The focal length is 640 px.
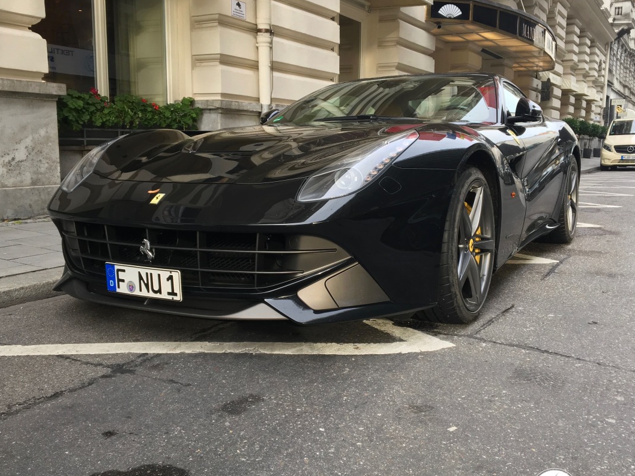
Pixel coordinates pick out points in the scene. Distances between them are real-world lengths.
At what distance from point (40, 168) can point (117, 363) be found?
13.8 ft

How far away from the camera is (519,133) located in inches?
152

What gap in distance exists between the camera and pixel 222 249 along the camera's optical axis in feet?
8.15

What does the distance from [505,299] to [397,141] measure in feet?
4.63

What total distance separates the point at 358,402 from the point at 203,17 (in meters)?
7.41

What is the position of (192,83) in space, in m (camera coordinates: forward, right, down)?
(8.74, -1.70, -2.12)

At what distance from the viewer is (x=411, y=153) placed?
8.74 feet

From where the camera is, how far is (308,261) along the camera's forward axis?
2.46m

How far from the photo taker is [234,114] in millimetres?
8741

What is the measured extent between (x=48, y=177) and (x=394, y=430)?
17.3 ft

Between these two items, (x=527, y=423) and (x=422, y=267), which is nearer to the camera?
(x=527, y=423)

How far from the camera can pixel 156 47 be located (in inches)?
339

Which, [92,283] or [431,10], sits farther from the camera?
[431,10]

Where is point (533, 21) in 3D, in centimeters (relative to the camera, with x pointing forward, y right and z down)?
(1547, 531, -532)

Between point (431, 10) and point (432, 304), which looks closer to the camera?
point (432, 304)

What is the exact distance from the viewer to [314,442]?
194 centimetres

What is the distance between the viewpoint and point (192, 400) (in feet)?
7.41

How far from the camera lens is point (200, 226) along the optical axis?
2.46 m

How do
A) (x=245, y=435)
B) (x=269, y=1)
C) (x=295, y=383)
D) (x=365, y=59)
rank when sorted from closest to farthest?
(x=245, y=435) < (x=295, y=383) < (x=269, y=1) < (x=365, y=59)

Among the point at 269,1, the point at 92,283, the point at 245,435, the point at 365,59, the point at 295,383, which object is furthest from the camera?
the point at 365,59

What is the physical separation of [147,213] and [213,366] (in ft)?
2.21

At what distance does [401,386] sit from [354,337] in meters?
0.59

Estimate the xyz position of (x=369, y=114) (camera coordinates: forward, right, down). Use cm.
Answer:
(379, 31, -74)
